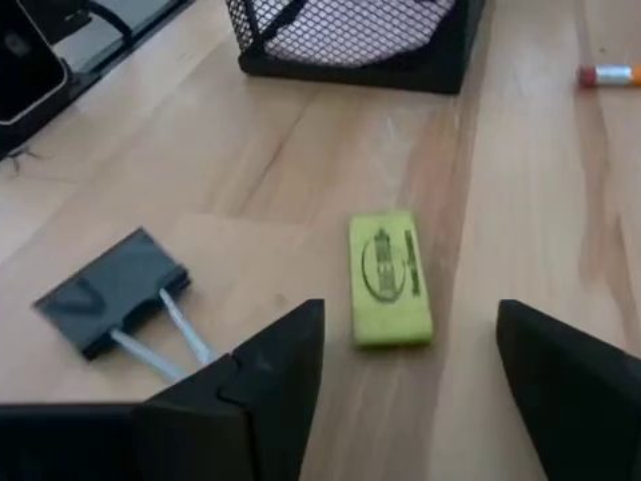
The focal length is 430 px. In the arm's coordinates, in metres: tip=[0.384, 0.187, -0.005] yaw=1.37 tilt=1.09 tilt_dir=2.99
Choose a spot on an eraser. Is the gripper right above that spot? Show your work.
Eraser: at (391, 318)
Where the gripper would land: (411, 325)
Offset right in the image ≈ -0.006 m
Offset up in the image ≈ 0.003 m
Image right, in the arm's axes = (cos(yaw), sin(yaw)) = (cos(1.37), sin(1.37)) = (0.199, 0.980)
Image up, in the arm's axes = (-sin(yaw), cos(yaw)) = (-0.980, 0.199)
Move = offset right × image right + offset up × image up = -0.006 × (0.199, 0.980) + 0.003 × (-0.980, 0.199) = (-0.004, -0.005) m
Goal = tip + move = (0.384, 0.187) + (-0.004, -0.005) = (0.380, 0.182) m
Distance to move = √((-0.004)² + (-0.005)²) = 0.006 m
Lined up (within 0.02 m)? 0.006 < 0.02, so yes
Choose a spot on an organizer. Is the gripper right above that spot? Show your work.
Organizer: at (395, 44)
Where the gripper would land: (411, 325)
Offset right in the image ≈ 0.001 m
Offset up in the image ≈ 0.121 m
Image right, in the arm's axes = (cos(yaw), sin(yaw)) = (cos(1.37), sin(1.37)) = (0.199, 0.980)
Image up, in the arm's axes = (-sin(yaw), cos(yaw)) = (-0.980, 0.199)
Move = offset right × image right + offset up × image up = 0.001 × (0.199, 0.980) + 0.121 × (-0.980, 0.199) = (-0.118, 0.025) m
Goal = tip + move = (0.384, 0.187) + (-0.118, 0.025) = (0.266, 0.212) m
Distance to move = √((-0.118)² + 0.025²) = 0.121 m
Lined up (within 0.02 m)? 0.121 ≥ 0.02, so no
